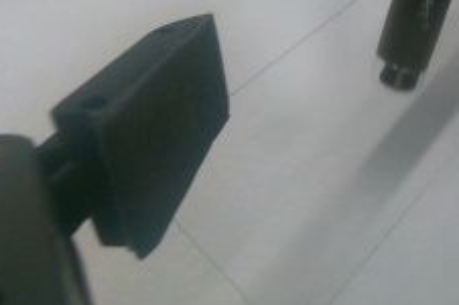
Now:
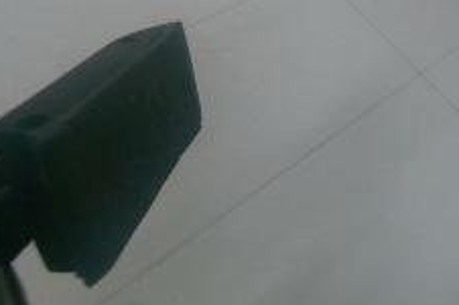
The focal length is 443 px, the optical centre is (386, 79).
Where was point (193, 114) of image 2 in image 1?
on the gripper
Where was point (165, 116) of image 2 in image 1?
on the gripper
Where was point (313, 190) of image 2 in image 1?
out of view
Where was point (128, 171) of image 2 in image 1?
on the gripper
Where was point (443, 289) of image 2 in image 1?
out of view
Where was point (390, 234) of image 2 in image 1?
out of view
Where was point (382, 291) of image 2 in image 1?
out of view
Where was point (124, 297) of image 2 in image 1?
out of view
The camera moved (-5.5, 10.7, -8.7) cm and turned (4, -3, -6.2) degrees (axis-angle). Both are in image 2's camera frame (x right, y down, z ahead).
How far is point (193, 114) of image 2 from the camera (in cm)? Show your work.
In image 1: it moves with the camera, so can't triangulate
Depth by eye ~ 8.3 cm
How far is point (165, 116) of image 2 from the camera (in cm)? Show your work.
In image 1: it moves with the camera, so can't triangulate
Depth by eye ~ 7.5 cm
